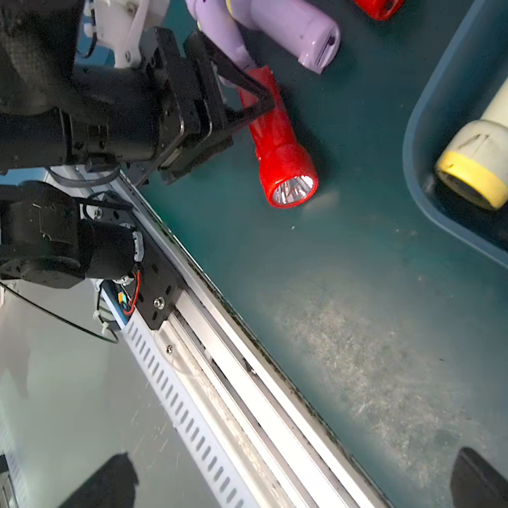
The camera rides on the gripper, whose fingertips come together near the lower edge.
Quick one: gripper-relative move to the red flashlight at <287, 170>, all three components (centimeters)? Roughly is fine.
Right: 0 centimetres, up: 4 centimetres, forward: 22 centimetres.
